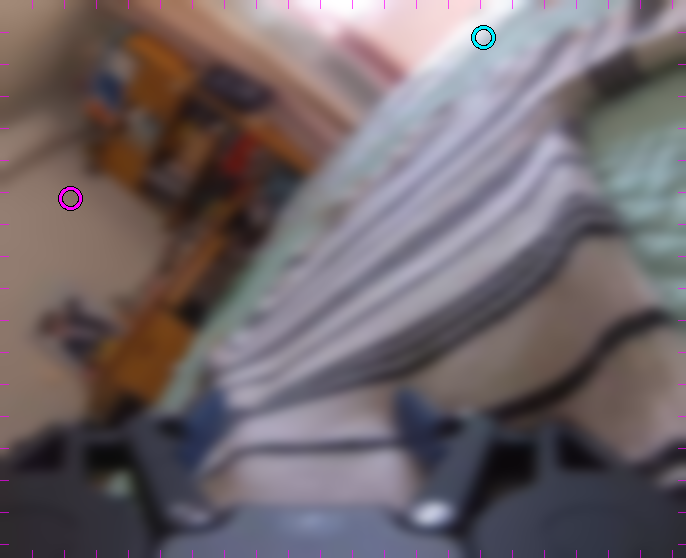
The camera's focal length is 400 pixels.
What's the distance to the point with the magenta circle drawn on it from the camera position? The point with the magenta circle drawn on it is at a depth of 2.21 m.
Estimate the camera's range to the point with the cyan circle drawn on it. The distance between the camera and the point with the cyan circle drawn on it comes out to 0.70 m.
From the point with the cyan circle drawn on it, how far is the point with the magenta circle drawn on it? The straight-line distance between the point with the cyan circle drawn on it and the point with the magenta circle drawn on it is 2.56 m.
